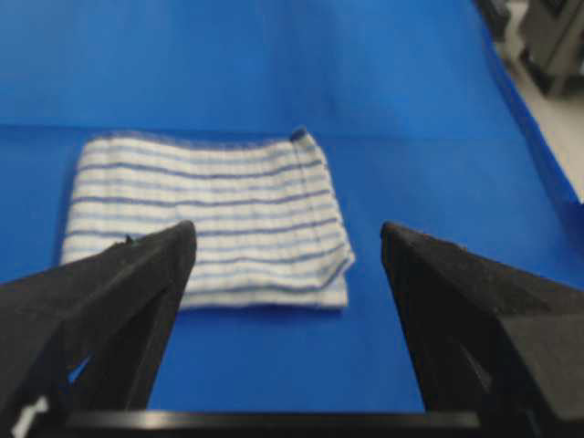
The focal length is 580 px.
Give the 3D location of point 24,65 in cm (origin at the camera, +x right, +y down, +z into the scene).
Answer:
(-22.3, -13.0, 49.9)

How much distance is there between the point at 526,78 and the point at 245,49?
1694 millimetres

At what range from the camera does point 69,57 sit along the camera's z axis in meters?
0.51

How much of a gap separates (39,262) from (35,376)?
31.5 centimetres

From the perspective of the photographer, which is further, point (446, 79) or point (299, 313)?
point (446, 79)

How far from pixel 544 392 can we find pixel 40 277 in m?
0.09

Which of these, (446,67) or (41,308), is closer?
(41,308)

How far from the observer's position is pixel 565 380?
87 millimetres

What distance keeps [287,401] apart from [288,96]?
0.913 ft

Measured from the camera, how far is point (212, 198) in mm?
424

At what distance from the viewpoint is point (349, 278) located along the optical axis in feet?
1.32

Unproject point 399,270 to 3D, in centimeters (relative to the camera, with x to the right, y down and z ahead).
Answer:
(2.9, 1.4, 14.5)

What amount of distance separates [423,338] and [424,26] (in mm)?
550

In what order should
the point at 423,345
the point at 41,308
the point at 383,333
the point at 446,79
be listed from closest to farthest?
the point at 41,308, the point at 423,345, the point at 383,333, the point at 446,79

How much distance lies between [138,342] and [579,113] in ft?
6.75

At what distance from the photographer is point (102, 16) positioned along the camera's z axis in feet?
1.83

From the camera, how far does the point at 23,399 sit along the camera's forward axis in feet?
0.28

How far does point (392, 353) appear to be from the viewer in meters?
0.37

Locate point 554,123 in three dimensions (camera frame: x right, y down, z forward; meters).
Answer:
(0.862, -0.291, 1.832)

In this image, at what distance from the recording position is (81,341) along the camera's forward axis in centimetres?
9.5

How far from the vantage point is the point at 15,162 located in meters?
0.43

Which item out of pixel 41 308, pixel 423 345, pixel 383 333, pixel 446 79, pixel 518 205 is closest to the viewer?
pixel 41 308

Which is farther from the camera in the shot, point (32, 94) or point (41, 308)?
point (32, 94)
